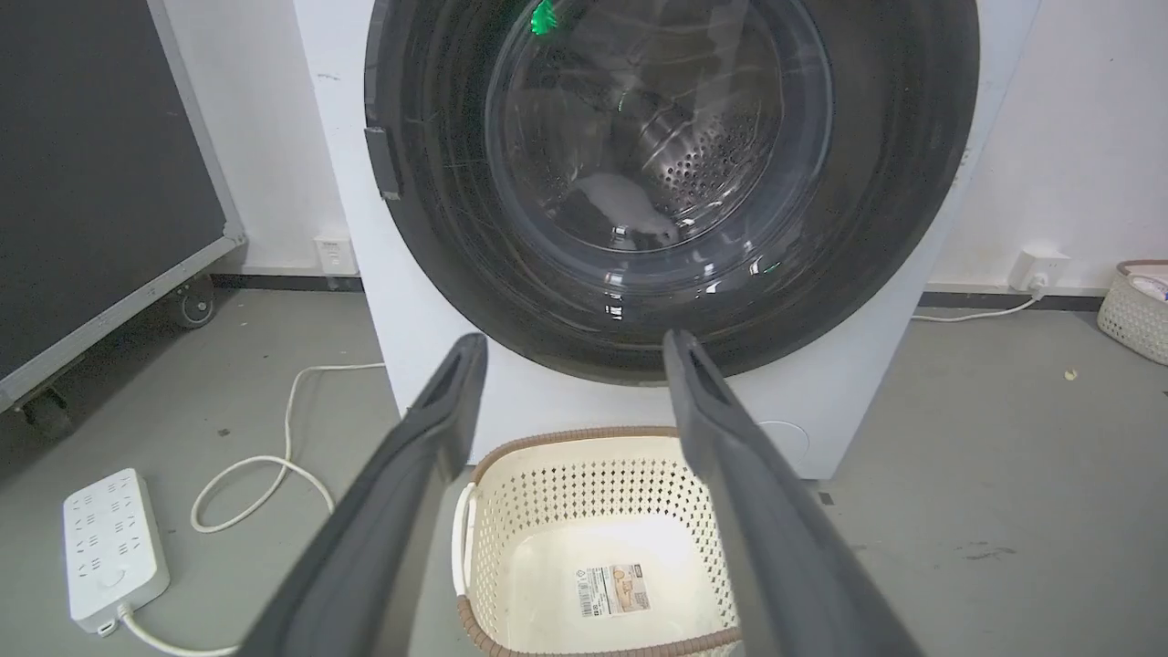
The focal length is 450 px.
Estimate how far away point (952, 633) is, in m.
0.488
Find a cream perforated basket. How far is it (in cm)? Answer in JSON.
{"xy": [586, 509], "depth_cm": 59.8}
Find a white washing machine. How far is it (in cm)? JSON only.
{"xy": [634, 167], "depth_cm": 45.4}
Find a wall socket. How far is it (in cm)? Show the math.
Position in the image: (1040, 265)
Edge pixels: (1027, 292), (1048, 250)
Span in the image = sqrt((1048 - 1027)^2 + (292 - 250)^2) = 47 px
True span: about 10.5 cm
Distance from the camera = focal length * true span / span in the image = 450 * 10.5 / 47 = 100.5 cm
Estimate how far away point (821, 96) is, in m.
0.365
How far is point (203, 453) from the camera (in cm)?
72.3
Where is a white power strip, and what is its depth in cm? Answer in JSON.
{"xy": [115, 564], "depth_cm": 52.8}
